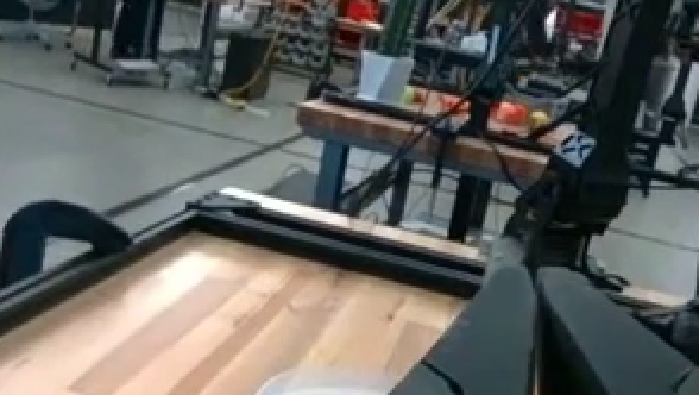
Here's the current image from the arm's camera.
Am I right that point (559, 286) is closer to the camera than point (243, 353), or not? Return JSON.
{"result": true}
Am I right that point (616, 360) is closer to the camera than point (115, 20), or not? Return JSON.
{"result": true}
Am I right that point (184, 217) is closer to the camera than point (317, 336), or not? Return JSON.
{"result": false}
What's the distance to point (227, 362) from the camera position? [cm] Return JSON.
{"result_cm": 55.2}
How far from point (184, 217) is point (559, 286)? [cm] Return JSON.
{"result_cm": 71.4}
